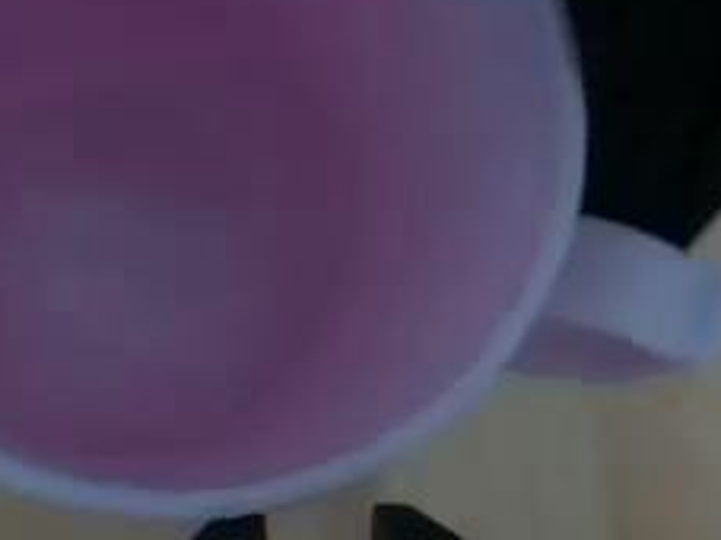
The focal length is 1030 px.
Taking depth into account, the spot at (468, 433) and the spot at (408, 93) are 94 millimeters apart.
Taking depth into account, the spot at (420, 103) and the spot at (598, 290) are 31 millimeters apart.
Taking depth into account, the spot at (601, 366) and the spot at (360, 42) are 54 millimeters apart.
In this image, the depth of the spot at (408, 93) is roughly 130 millimeters.
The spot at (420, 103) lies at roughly 128 millimeters from the camera.
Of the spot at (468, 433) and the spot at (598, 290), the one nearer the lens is the spot at (598, 290).
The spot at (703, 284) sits 136 millimeters from the camera.
